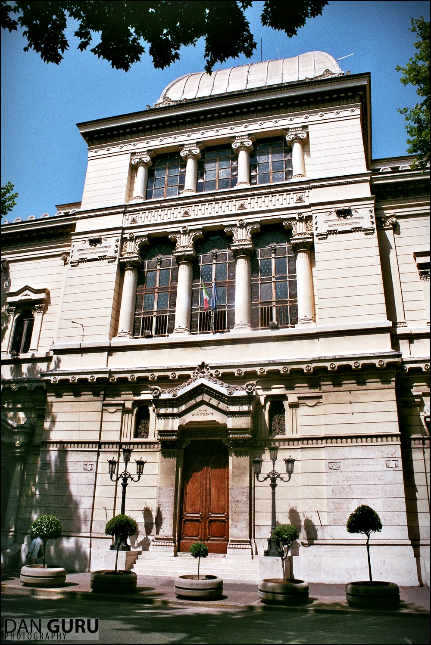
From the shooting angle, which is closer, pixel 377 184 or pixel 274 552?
pixel 274 552

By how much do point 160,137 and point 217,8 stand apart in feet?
63.1

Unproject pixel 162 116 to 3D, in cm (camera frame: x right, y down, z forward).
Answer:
(-272, -1053, 2498)

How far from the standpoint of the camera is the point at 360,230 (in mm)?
20203

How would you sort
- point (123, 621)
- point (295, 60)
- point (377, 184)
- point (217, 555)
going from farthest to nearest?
1. point (295, 60)
2. point (377, 184)
3. point (217, 555)
4. point (123, 621)

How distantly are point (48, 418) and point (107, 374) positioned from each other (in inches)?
132

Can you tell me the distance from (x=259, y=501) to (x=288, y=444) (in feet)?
7.50

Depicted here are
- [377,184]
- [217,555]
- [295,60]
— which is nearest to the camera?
[217,555]

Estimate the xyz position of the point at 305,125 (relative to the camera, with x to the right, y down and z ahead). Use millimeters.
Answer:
(4273, -9355, 23219)

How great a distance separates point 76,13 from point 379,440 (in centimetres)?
1518

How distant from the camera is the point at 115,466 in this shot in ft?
62.1

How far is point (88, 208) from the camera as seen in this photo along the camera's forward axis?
24.9m

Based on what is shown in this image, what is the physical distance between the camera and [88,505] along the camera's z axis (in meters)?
19.3

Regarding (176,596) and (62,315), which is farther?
(62,315)

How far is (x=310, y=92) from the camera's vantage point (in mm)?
22938

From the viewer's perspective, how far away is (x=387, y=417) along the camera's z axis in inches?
676

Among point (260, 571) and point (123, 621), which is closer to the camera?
point (123, 621)

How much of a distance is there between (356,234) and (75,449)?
48.1ft

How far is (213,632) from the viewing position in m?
8.80

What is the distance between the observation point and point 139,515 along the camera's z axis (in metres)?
18.9

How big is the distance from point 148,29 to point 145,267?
16.0 metres

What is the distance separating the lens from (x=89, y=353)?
70.9ft

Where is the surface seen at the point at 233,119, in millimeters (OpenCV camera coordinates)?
(914, -10116, 24359)
